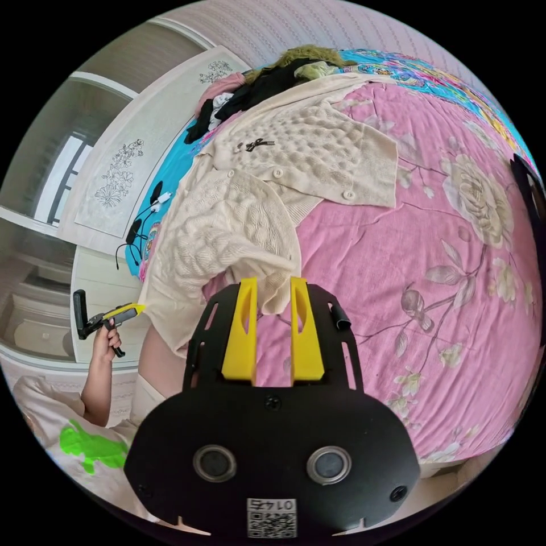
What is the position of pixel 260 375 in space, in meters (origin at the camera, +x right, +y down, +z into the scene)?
(-0.015, 0.131, 0.191)

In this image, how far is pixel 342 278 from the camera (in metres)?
0.163

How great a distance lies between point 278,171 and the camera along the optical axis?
0.711 ft

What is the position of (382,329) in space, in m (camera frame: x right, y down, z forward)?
(0.113, 0.052, 0.135)

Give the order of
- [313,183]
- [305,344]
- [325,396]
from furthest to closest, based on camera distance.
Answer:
[313,183] > [305,344] > [325,396]

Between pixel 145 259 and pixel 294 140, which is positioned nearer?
pixel 294 140

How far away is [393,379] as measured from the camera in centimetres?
12.0

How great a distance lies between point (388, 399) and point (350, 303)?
0.122 meters

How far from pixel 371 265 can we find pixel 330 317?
4.24 inches

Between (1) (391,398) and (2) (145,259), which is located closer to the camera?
(1) (391,398)

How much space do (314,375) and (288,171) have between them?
254 mm

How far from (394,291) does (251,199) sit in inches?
8.76

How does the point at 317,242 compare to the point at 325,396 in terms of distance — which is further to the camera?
the point at 317,242

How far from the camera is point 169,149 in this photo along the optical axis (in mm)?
591

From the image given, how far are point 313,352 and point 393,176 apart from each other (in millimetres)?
246

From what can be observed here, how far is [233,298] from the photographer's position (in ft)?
0.309

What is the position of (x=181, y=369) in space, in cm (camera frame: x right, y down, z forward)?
(-23.8, 24.2, 33.9)

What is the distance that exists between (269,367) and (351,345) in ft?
0.484

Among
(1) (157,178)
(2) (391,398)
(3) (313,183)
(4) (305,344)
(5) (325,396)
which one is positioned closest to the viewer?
(5) (325,396)

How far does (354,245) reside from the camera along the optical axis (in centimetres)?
16.4

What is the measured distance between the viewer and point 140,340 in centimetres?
92.3

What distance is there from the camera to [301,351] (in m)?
0.067

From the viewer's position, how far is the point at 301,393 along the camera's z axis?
46 mm
